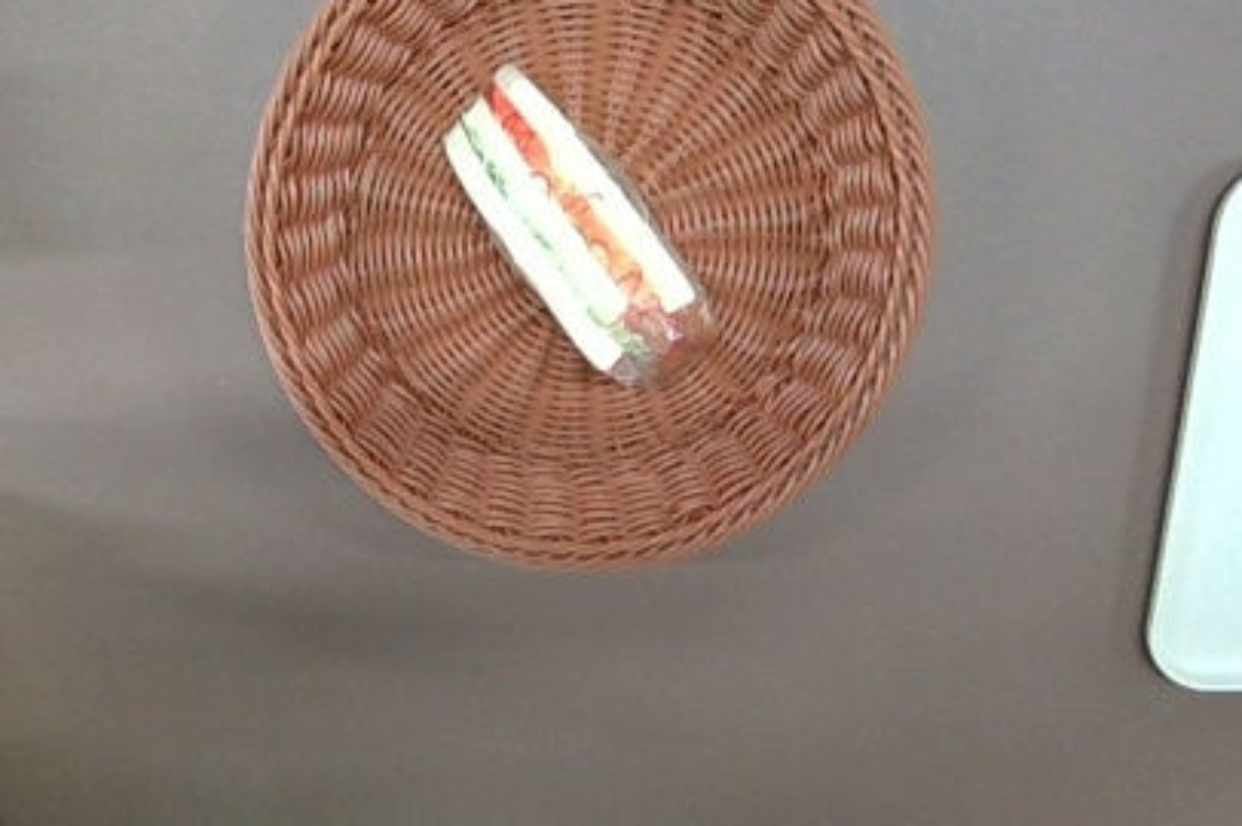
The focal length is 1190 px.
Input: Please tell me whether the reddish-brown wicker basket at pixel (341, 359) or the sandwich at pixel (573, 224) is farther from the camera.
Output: The reddish-brown wicker basket
